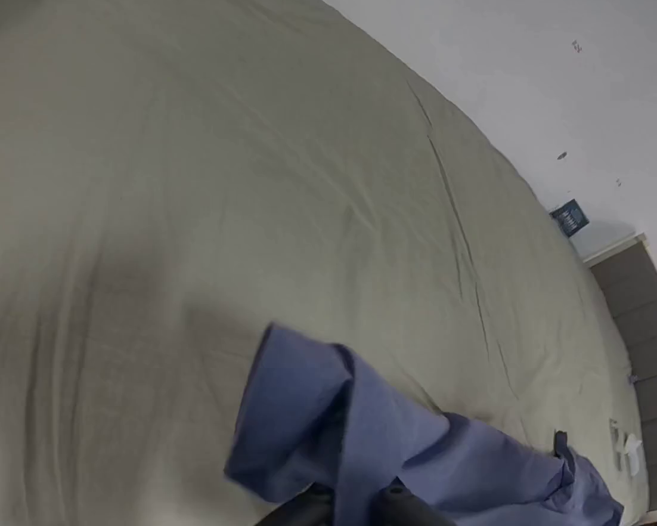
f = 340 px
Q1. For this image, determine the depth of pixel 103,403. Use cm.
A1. 13.6

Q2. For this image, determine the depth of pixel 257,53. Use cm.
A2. 38.7

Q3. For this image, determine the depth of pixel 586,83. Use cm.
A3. 83.1

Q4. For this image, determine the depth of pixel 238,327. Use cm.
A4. 20.1

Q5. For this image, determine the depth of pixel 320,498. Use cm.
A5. 7.7

